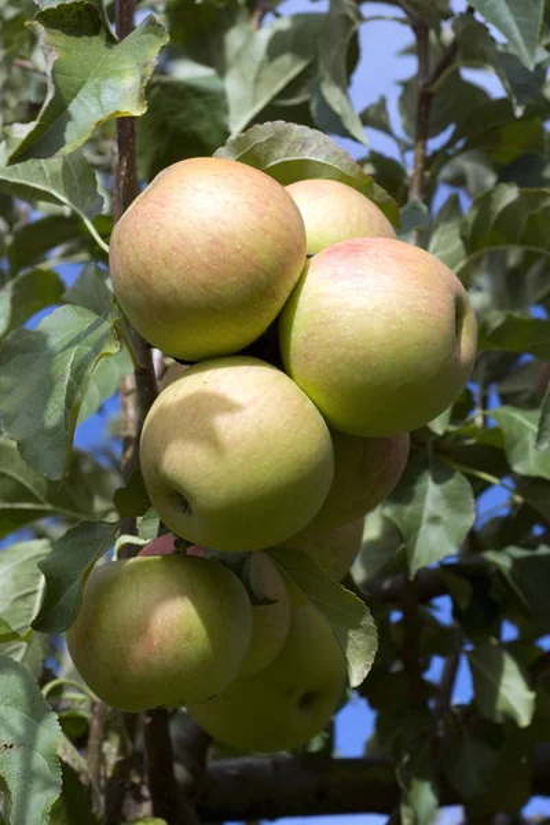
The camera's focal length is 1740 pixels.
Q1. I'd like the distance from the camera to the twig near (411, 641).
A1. approximately 94.6 centimeters

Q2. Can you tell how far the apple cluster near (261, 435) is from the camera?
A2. approximately 61.0 centimeters

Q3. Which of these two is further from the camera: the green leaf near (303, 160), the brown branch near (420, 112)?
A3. the brown branch

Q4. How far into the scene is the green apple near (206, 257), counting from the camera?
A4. approximately 62.5 centimeters

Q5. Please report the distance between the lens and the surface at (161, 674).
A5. approximately 64.4 centimeters

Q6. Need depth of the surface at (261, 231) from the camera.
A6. approximately 63.1 centimeters

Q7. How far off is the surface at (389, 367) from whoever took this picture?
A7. approximately 61.8 centimeters

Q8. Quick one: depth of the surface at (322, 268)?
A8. approximately 64.4 centimeters

